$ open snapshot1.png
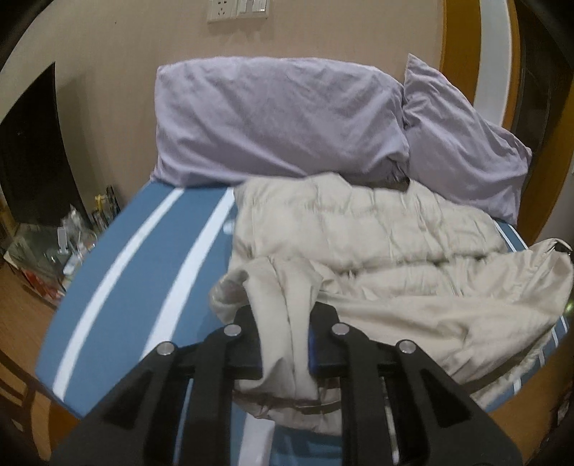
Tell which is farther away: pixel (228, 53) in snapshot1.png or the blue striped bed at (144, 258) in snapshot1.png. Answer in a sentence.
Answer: For pixel (228, 53) in snapshot1.png versus the blue striped bed at (144, 258) in snapshot1.png, the deeper object is pixel (228, 53) in snapshot1.png.
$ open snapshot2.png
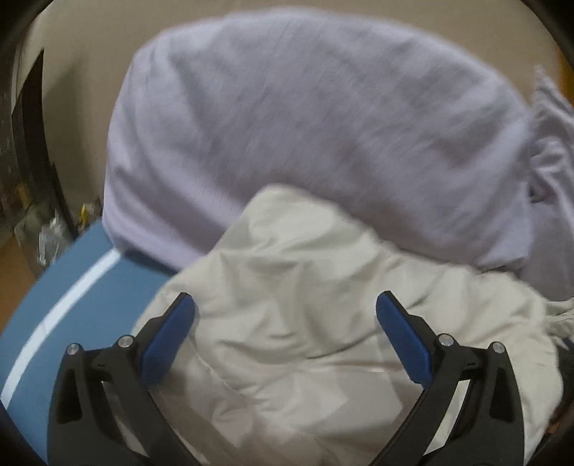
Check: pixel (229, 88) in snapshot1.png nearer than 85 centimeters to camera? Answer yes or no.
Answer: Yes.
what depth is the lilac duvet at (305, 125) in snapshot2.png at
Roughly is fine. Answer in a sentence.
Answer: The distance from the camera to the lilac duvet at (305, 125) in snapshot2.png is 15 centimeters.
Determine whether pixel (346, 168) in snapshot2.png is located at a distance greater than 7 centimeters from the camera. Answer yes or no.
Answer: Yes.
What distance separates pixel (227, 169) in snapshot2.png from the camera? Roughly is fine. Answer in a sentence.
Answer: Looking through the camera, pixel (227, 169) in snapshot2.png is about 17 centimeters away.
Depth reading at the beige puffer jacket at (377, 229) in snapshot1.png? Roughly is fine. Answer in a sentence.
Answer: Seen from the camera, the beige puffer jacket at (377, 229) in snapshot1.png lies at a depth of 29 centimeters.
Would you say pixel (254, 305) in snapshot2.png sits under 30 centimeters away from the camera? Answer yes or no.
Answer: Yes.
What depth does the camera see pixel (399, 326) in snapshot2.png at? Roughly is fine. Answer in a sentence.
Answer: Relative to the camera, pixel (399, 326) in snapshot2.png sits at a depth of 8 centimeters.
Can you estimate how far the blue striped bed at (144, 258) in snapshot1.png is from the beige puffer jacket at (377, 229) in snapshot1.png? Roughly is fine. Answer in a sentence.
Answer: The blue striped bed at (144, 258) in snapshot1.png lies at a distance from the beige puffer jacket at (377, 229) in snapshot1.png of about 36 centimeters.
